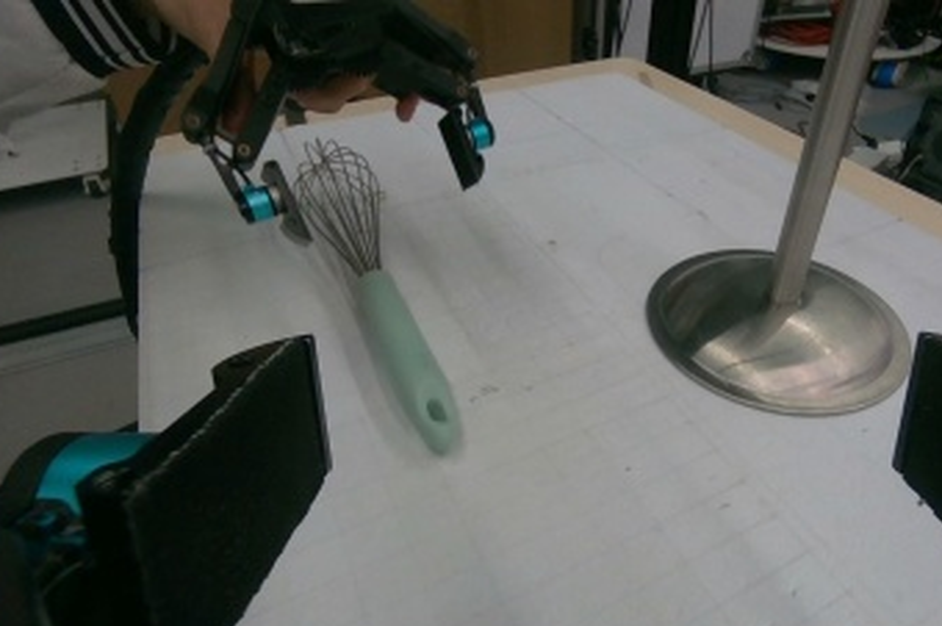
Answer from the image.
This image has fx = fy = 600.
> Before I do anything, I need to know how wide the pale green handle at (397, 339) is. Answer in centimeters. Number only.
2.3
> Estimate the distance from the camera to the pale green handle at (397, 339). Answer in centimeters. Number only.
30.6
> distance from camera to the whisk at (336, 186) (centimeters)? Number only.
48.4
